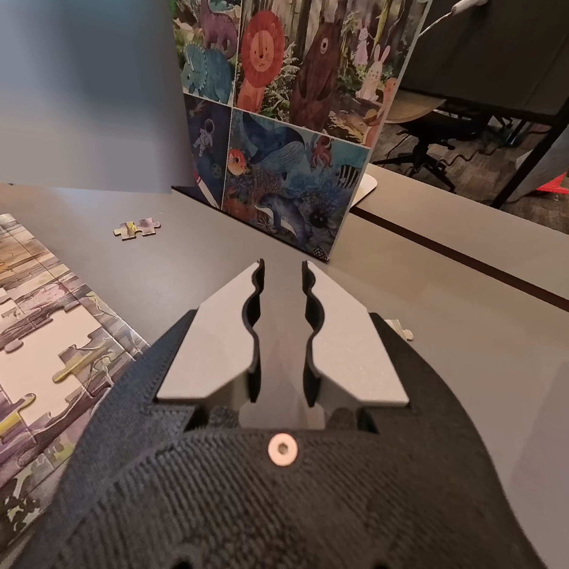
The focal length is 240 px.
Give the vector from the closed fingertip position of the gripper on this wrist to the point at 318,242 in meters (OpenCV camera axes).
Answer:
(0.036, -0.030, 0.102)

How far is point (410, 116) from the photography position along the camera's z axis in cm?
20.5

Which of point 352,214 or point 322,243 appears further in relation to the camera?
point 352,214

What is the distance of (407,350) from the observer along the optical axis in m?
0.078

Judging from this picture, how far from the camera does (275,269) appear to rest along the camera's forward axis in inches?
9.80

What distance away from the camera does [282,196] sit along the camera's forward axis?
0.256m

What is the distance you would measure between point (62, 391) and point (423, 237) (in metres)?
0.383

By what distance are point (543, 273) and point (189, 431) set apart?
39.6 centimetres

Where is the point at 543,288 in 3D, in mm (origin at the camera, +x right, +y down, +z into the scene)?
(284, 4, 262)

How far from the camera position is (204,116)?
266mm

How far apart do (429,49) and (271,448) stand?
0.276m

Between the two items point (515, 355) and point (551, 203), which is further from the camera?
point (551, 203)

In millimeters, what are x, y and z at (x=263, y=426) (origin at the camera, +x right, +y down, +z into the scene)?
(-14, 92, 156)

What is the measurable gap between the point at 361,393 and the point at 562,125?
1862mm

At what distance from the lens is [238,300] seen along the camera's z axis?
98 millimetres

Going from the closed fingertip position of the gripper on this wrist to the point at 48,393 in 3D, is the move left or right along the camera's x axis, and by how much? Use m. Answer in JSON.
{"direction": "left", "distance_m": 0.155}

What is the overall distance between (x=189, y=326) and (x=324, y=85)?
223 mm

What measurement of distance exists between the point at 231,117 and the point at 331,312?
25.6 centimetres

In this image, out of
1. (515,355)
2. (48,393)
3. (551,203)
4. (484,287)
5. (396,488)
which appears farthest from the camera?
(551,203)

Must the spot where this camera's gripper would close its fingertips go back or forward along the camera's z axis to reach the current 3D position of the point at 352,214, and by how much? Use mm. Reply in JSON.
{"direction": "forward", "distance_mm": 177}

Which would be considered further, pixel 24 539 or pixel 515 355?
pixel 515 355

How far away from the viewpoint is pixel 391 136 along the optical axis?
2.623 m

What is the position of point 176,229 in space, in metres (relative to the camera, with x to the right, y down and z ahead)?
(-0.126, -0.064, 0.279)

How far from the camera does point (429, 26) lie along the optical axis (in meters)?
0.168

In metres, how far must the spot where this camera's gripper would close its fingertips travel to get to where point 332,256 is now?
0.130

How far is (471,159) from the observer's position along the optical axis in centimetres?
242.3

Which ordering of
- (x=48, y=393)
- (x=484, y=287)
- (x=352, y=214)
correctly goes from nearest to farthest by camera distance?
(x=48, y=393), (x=484, y=287), (x=352, y=214)
